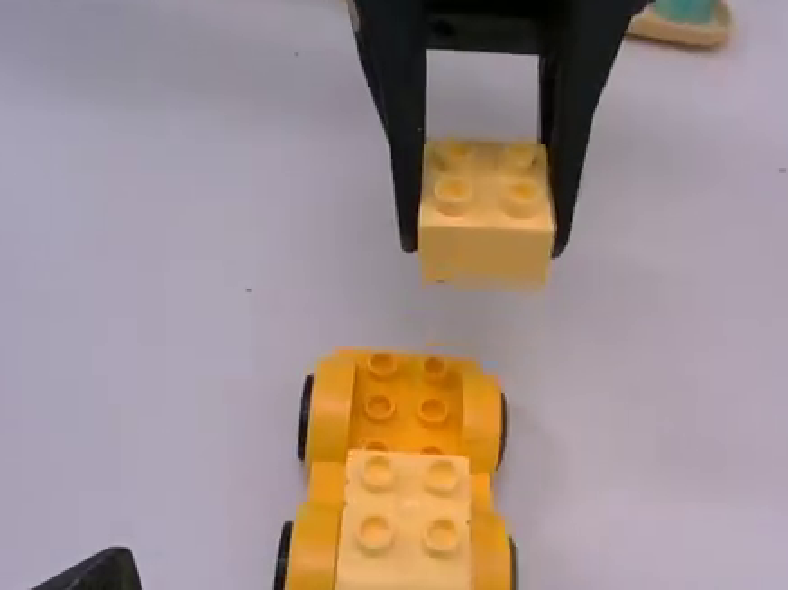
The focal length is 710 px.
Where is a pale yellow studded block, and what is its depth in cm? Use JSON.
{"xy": [485, 210], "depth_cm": 16.8}
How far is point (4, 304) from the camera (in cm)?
23.4
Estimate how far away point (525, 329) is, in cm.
27.2
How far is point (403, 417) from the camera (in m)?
0.211
